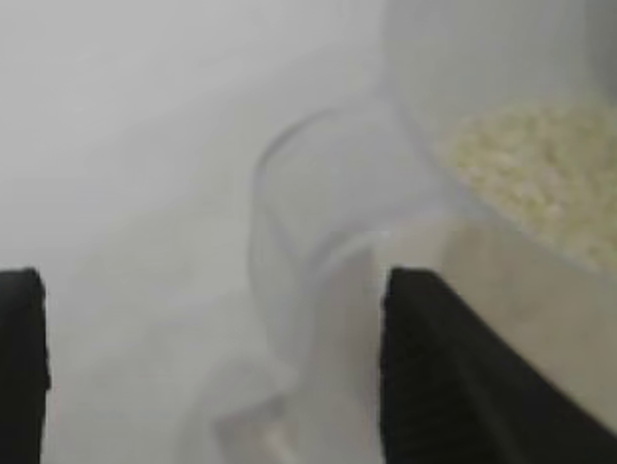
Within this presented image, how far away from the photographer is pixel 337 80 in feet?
0.765

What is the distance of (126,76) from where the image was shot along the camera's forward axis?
23.2 cm

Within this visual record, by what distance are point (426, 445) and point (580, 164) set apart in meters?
0.126

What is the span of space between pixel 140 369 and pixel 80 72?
3.12 inches

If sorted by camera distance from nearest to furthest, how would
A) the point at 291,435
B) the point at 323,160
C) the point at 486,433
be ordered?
the point at 486,433, the point at 291,435, the point at 323,160

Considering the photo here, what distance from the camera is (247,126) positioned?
0.734 feet

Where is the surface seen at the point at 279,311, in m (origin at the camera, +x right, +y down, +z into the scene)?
(-0.006, 0.015, 0.195)

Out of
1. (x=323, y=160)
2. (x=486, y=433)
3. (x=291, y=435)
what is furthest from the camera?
(x=323, y=160)

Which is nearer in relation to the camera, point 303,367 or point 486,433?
point 486,433

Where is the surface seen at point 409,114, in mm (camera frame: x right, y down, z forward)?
(22, -26, 227)

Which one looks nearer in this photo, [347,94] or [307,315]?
[307,315]

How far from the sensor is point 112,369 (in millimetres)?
187

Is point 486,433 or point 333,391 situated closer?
point 486,433

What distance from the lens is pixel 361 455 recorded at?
0.587ft

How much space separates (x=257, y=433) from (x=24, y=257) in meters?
0.059

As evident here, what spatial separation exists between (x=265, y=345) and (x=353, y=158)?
0.049m

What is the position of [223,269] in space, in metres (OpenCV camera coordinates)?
(-0.016, 0.007, 0.200)

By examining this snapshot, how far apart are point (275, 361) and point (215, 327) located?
0.042ft

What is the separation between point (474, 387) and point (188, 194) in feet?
0.408

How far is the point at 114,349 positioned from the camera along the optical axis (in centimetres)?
18.9

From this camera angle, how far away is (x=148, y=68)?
0.767 ft

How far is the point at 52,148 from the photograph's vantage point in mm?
218

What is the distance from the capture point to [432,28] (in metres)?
0.244
